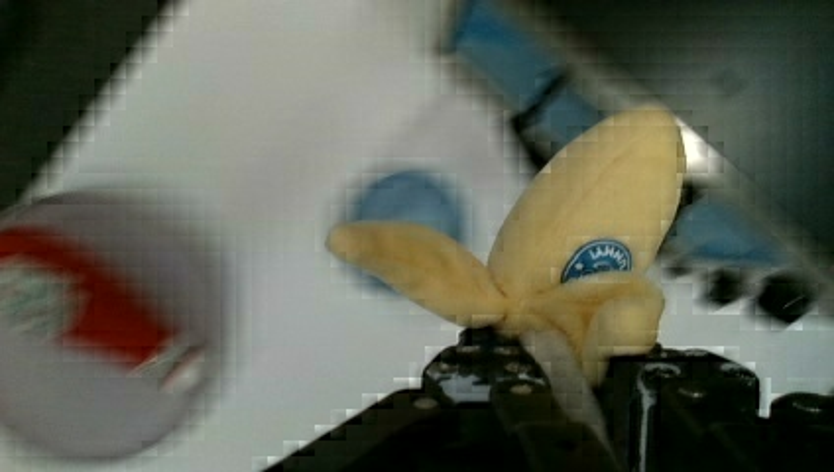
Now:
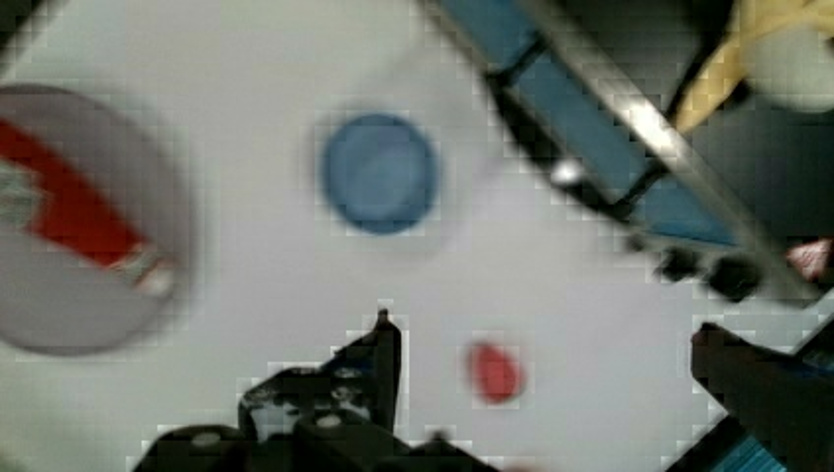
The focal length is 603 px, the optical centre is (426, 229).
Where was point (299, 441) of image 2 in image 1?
on the gripper
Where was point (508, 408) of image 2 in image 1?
hidden
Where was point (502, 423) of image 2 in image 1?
hidden
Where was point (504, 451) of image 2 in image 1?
hidden
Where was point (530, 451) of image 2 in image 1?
hidden
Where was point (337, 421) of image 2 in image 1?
on the gripper
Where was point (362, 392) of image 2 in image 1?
on the gripper
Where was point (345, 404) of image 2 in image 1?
on the gripper
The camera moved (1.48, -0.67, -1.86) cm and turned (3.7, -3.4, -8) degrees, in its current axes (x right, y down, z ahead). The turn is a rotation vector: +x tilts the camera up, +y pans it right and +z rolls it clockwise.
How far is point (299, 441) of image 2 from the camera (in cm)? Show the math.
In image 1: it moves with the camera, so can't triangulate
Estimated depth: about 9.6 cm
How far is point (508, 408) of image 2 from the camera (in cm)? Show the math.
In image 1: hidden, so can't triangulate
Estimated depth: about 54.7 cm
